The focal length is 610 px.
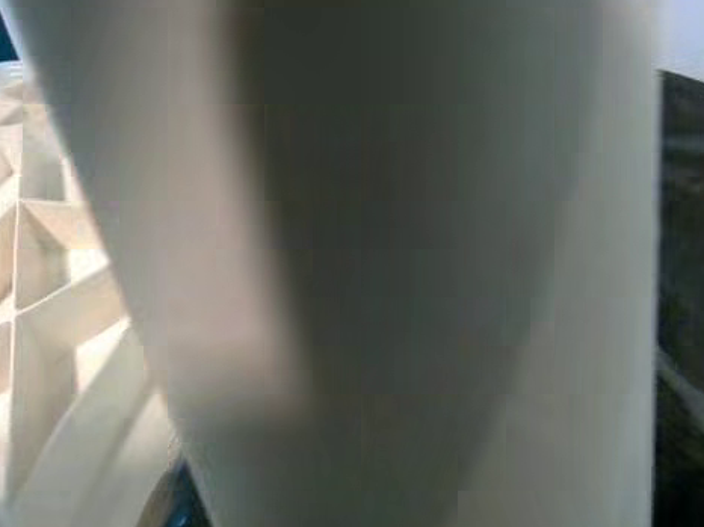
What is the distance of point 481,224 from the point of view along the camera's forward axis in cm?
4.7

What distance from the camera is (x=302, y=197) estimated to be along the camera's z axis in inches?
1.89

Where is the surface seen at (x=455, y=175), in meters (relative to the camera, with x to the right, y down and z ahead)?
(0.008, -0.007, 0.046)

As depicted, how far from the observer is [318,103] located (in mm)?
46

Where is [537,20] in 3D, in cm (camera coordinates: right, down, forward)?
(1.3, -1.7, 4.3)

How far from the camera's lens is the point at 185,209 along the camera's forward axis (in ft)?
0.163

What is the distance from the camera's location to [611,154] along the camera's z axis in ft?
0.153

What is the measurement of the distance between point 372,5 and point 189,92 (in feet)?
0.049

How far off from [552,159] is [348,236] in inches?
0.66

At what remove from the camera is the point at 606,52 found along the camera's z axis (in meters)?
0.044

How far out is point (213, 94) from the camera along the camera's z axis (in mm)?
46

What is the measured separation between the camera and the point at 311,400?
5.5 centimetres

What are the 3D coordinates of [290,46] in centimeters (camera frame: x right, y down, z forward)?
(-0.4, -1.6, 4.4)

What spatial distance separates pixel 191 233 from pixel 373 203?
15mm

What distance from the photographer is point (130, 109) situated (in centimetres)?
4.7
